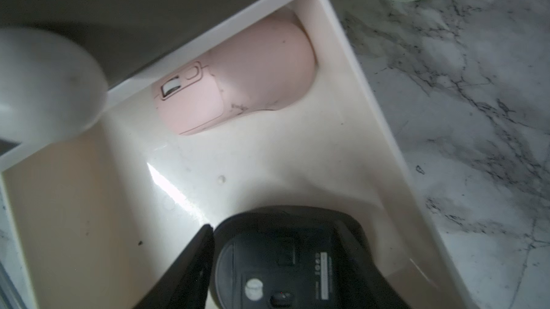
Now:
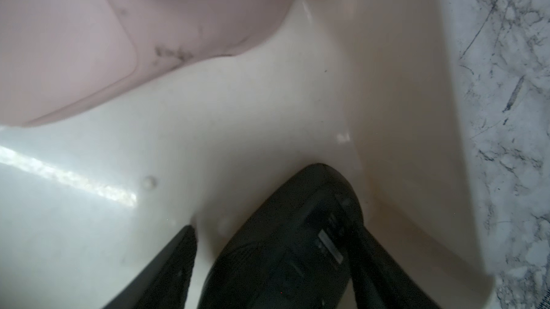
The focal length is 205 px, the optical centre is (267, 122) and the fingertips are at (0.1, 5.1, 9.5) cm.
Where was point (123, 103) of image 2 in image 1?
[217, 131]
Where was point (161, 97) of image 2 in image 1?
[235, 130]
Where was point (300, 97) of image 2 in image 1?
[320, 140]
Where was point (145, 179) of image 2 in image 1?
[220, 177]
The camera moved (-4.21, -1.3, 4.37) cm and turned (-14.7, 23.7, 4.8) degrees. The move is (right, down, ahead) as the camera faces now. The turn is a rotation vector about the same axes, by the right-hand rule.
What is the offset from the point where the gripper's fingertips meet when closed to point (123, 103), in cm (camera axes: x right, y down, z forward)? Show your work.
Match in image 1: (217, 131)
Lens distortion: small, but non-square pixels can throw off triangulation
Depth ~ 7.9 cm
Right of the camera = (x - centre x) * depth / focal length = (123 - 267) * 7.9 / 205 = -5.5 cm
Down from the camera = (y - centre y) * depth / focal length = (103 - 122) * 7.9 / 205 = -0.7 cm
Offset = (right, down, depth) - fingertips = (-5.5, -0.7, 7.9) - (0.1, 5.1, 9.5) = (-5.6, -5.8, -1.6) cm
Between the fingers? no
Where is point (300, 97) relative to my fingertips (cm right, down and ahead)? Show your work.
Match in image 1: (320, 140)
Lens distortion: small
Corrected for the turn = (320, 140) rotated by (14.7, -23.7, -4.8) degrees = (233, 86)
Disparity in x = 233 - 300 = -67 px
Pixels from centre = 233 - 267 = -34 px
Depth = (focal length * move right - pixels from centre * move ahead) / disparity = (205 * (-4.21) - (-34) * 4.37) / (-67) = (-863.05 - (-148.58)) / (-67) = -714.47 / (-67) = 10.7 cm
Right of the camera = (x - centre x) * depth / focal length = (300 - 267) * 10.7 / 205 = 1.7 cm
Down from the camera = (y - centre y) * depth / focal length = (97 - 122) * 10.7 / 205 = -1.3 cm
Offset = (right, down, depth) - fingertips = (1.7, -1.3, 10.7) - (0.1, 5.1, 9.5) = (1.6, -6.4, 1.2) cm
Between the fingers? no
